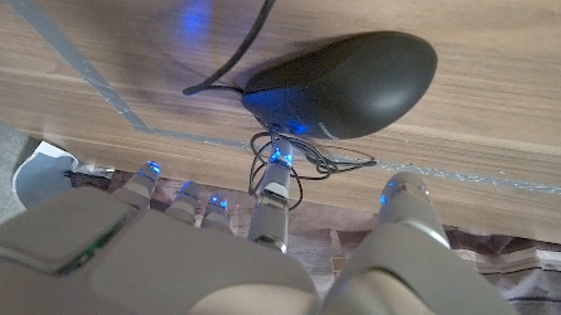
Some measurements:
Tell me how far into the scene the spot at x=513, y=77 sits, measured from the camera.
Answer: 0.155 m
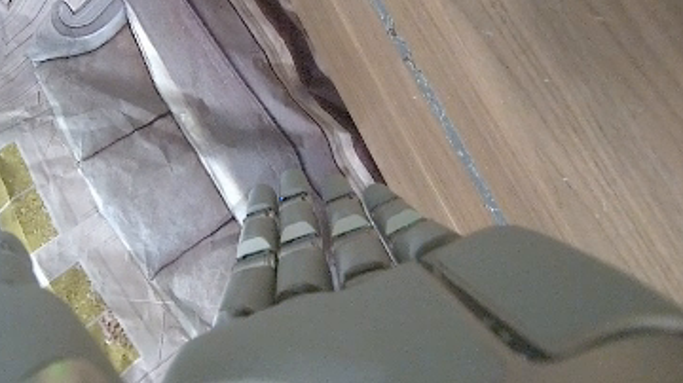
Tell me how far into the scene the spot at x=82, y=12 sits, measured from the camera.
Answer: 0.590 m
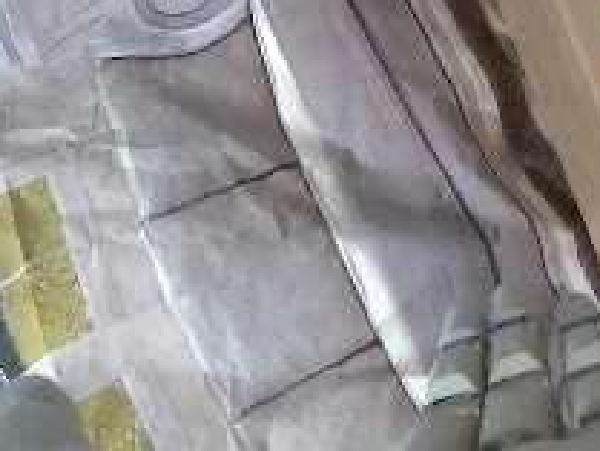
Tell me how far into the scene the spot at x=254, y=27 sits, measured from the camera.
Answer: 0.675 m
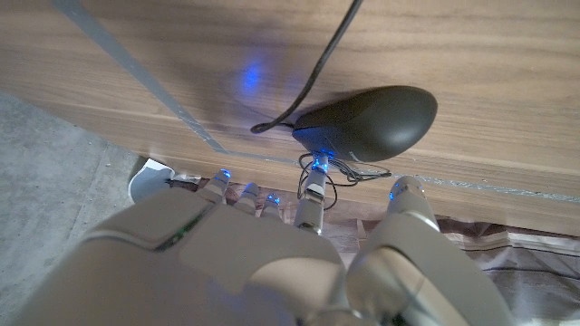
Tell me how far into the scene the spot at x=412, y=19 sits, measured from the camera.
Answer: 0.086 m
